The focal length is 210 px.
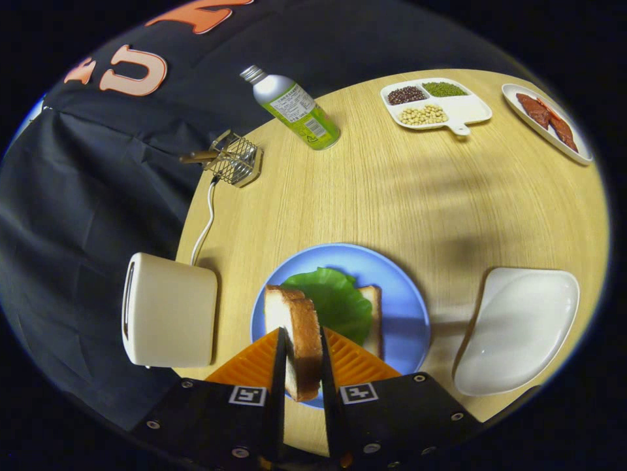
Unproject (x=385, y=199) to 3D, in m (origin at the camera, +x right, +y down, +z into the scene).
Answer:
(0.084, -0.048, 0.239)

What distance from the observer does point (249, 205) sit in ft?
1.290

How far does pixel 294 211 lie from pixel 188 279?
21.4 centimetres

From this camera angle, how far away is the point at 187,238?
0.529 m

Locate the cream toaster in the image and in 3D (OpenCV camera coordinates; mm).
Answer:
[169,314], at (-218, 138, 251)

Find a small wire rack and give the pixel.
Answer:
(233, 160)

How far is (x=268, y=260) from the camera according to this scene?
309 mm

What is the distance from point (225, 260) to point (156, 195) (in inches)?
29.46

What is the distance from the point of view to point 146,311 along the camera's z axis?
0.723 feet

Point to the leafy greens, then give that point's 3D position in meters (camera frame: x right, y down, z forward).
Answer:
(332, 301), at (0.019, 0.073, 0.199)

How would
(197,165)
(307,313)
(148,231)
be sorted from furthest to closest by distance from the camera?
(197,165), (148,231), (307,313)

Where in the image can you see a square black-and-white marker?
(248, 396)

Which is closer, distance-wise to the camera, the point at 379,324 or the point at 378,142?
the point at 379,324

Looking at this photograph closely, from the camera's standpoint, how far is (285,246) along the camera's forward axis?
0.299 metres

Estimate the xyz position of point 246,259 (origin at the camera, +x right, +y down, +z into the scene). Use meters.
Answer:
(-0.110, 0.045, 0.339)

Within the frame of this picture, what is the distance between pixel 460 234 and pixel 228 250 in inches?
14.52

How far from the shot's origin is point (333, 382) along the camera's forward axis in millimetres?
75

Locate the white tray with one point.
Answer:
(518, 330)

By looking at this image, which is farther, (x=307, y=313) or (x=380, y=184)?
(x=380, y=184)

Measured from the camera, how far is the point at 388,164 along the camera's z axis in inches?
9.95

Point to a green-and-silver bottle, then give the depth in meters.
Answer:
(296,111), 0.252 meters

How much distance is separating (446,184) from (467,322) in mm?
165

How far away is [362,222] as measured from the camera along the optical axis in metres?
0.246
